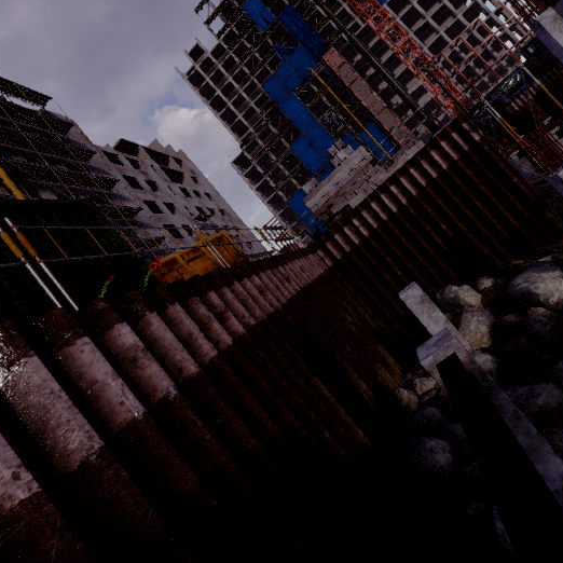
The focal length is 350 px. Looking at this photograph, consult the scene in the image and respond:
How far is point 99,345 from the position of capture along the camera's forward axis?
3589mm

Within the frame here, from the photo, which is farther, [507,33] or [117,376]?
[507,33]

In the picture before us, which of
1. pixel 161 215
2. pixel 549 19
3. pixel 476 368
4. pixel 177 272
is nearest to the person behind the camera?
pixel 476 368

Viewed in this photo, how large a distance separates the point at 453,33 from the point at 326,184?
7307 centimetres

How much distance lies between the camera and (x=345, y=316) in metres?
11.6

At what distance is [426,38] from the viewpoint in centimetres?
6645

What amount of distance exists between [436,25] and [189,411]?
273 feet

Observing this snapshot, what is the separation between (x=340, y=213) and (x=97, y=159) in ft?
116

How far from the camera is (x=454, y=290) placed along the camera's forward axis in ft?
38.8

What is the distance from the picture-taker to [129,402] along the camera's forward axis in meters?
3.24

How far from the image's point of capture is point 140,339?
4058 mm

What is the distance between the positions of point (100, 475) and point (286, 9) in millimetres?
91195

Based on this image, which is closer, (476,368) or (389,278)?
(476,368)

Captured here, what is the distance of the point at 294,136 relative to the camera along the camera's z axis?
76.7 metres

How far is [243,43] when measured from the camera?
77852mm

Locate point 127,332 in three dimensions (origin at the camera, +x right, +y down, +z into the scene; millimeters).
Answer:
(-1600, 527, 3770)

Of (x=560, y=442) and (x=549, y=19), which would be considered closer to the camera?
(x=560, y=442)

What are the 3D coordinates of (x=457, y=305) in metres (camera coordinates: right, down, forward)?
(6.06, 0.82, 11.51)

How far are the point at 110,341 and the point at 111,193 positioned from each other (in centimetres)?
3915

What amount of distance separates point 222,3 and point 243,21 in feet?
17.4

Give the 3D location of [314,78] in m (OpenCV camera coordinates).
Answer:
(7.04, -42.82, 70.13)

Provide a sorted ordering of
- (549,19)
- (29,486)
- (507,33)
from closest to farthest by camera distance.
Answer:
(29,486) → (549,19) → (507,33)

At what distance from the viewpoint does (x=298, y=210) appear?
73093 mm
